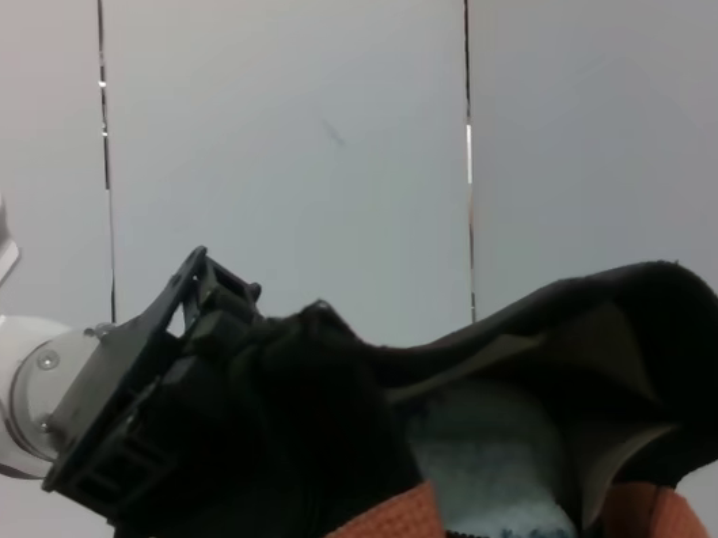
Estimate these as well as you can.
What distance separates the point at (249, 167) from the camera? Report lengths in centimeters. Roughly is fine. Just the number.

85

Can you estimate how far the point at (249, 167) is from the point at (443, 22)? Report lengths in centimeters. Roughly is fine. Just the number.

28

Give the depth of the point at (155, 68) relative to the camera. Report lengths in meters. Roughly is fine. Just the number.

0.82

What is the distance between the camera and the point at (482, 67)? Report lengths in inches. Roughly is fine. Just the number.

36

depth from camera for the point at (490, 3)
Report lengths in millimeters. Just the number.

901

